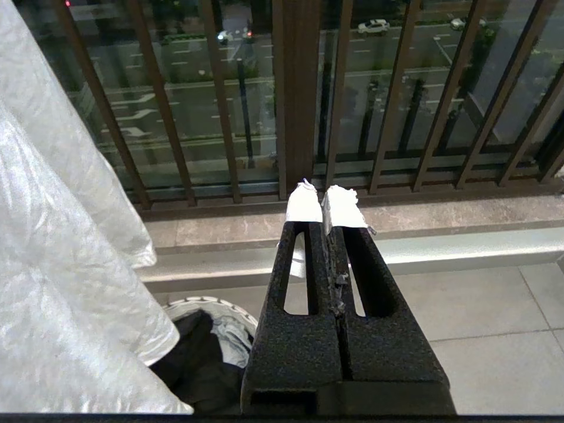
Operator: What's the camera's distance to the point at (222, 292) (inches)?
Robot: Roughly 50.1 inches.
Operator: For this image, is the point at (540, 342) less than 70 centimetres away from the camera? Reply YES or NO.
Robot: NO
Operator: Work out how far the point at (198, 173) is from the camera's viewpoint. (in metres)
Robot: 1.128 metres from the camera.
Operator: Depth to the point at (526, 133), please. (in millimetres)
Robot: Roughly 1027 millimetres.
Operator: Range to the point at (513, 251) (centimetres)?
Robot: 124.9 centimetres, roughly.
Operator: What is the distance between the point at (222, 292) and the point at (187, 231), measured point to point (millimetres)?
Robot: Around 292 millimetres.
